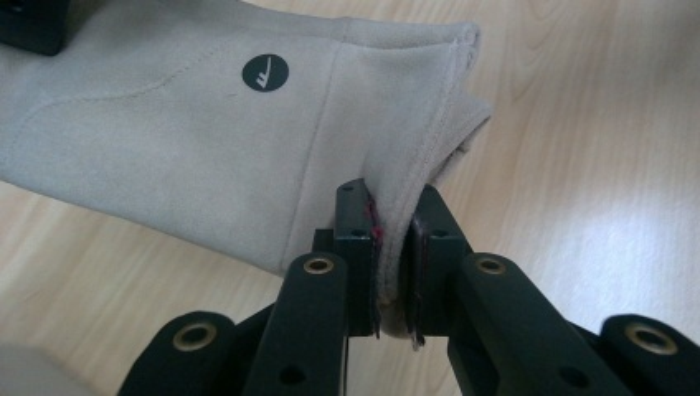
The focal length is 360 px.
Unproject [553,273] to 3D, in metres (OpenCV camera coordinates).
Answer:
(0.107, 0.039, 0.188)

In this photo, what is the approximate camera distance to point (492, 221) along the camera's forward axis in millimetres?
207

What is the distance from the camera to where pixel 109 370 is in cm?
22.3

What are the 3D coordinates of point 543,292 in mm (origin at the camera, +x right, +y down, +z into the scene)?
(100, 49, 185)

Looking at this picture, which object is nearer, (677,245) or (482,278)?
(482,278)

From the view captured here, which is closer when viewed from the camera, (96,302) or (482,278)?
(482,278)

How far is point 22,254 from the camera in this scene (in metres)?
0.283

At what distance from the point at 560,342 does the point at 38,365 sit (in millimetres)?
287

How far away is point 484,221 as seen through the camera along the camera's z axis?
0.208 metres

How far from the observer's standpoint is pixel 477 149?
22.8cm

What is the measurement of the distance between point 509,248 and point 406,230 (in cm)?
13.4

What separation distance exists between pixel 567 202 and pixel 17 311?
0.379 meters

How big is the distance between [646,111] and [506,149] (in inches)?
3.27

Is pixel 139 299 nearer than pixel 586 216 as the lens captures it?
No

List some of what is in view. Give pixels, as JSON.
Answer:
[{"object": "cuff", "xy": [449, 124]}]

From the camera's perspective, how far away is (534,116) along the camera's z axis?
22.8 centimetres

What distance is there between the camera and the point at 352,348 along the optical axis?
19.5 centimetres

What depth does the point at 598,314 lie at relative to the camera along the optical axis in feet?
0.573
